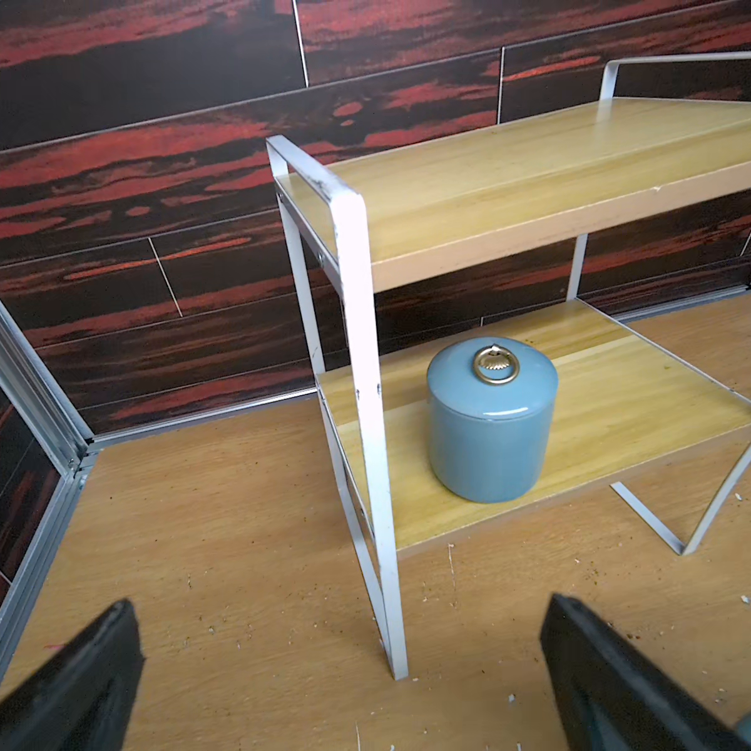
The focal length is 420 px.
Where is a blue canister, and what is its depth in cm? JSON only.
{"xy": [490, 379], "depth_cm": 23.2}
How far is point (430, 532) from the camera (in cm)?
26.3
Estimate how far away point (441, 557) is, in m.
0.422
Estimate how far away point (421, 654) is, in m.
0.361
